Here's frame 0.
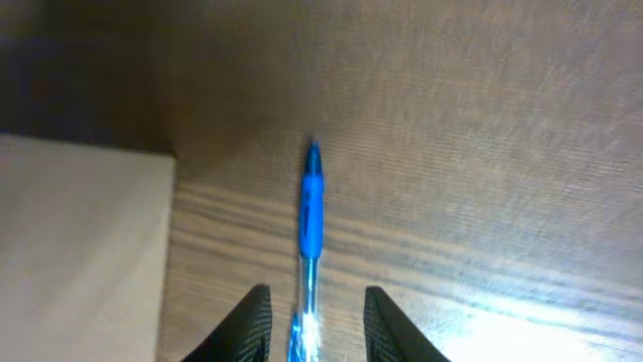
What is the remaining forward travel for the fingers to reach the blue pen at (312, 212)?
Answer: about 6.7 centimeters
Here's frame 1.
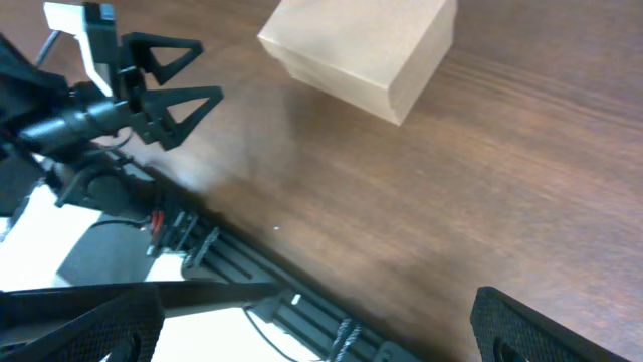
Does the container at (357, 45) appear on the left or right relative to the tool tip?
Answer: right
